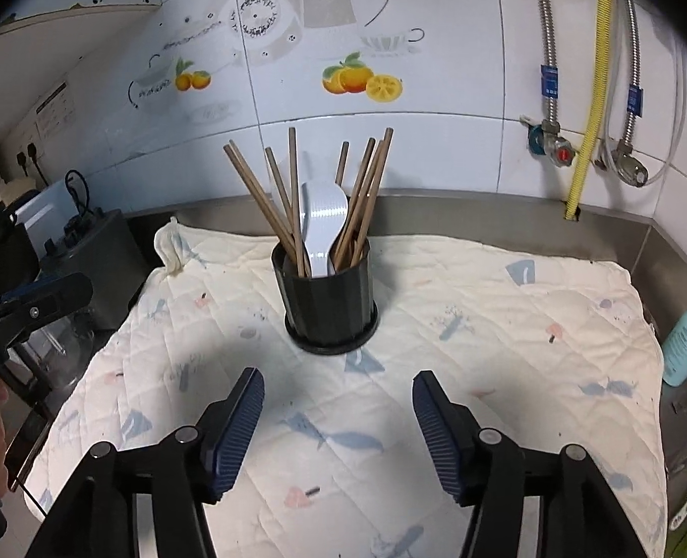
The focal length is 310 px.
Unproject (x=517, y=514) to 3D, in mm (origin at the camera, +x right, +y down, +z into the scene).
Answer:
(37, 49, 43)

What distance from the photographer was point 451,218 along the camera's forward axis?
40.0 centimetres

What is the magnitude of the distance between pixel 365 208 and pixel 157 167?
38.1 cm

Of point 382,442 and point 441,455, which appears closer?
point 441,455

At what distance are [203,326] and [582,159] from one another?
57.8cm

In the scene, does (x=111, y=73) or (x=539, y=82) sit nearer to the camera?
(x=539, y=82)

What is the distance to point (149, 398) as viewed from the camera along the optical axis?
302 mm

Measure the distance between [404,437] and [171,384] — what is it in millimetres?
275

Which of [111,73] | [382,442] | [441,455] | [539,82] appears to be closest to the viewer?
[441,455]

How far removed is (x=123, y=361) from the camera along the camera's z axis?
0.35m

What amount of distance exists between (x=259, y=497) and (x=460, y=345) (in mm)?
265

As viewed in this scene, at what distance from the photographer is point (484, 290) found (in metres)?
0.39

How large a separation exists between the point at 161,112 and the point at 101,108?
0.16m

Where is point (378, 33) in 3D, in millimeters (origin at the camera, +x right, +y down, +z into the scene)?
(43, -296, 284)

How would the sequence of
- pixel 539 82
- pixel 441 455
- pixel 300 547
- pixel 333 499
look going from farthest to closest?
pixel 539 82 → pixel 333 499 → pixel 300 547 → pixel 441 455

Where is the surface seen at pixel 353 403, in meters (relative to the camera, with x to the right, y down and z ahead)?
(0.011, 0.124, 0.290)

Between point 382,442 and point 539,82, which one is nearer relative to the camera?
point 382,442

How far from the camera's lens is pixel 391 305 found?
0.39 m

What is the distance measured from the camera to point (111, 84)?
1.109 ft

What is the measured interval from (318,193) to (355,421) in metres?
0.24

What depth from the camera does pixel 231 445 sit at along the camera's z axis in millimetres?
73

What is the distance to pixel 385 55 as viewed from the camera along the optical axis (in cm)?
30.2

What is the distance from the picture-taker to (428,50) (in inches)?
11.33
